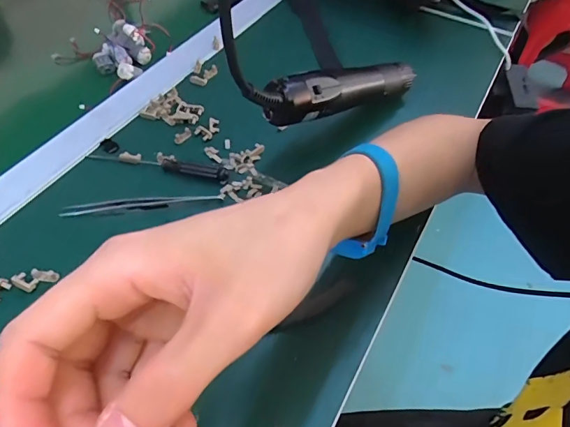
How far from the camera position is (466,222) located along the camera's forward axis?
456 millimetres

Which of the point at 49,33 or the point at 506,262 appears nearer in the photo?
the point at 506,262

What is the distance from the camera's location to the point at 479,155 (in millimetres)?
311

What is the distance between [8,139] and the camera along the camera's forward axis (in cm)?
130.3

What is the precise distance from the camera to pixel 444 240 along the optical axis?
0.498 meters

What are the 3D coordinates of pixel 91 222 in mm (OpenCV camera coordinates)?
(-156, 7, 342)

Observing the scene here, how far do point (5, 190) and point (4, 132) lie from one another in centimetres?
114.1

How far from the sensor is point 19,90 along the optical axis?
1246mm

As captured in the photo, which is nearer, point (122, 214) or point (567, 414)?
point (567, 414)

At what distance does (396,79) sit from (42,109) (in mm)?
1236

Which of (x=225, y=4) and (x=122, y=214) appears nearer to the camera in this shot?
(x=225, y=4)

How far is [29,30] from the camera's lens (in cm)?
115.7

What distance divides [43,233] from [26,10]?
1.079 m

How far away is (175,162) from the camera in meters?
0.381

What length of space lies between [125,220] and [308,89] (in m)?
0.181

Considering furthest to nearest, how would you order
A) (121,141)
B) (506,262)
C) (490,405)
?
(490,405) > (506,262) > (121,141)

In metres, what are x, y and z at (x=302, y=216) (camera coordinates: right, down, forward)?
(0.007, 0.001, 0.175)

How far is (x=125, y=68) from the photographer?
0.454 meters

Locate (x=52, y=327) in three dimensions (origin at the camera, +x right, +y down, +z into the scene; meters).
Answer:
(-0.076, 0.038, 0.139)

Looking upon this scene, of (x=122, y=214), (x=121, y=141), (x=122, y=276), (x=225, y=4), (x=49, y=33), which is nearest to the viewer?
(x=122, y=276)

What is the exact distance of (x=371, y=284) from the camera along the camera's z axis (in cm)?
32.7

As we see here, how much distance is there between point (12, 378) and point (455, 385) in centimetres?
53.3
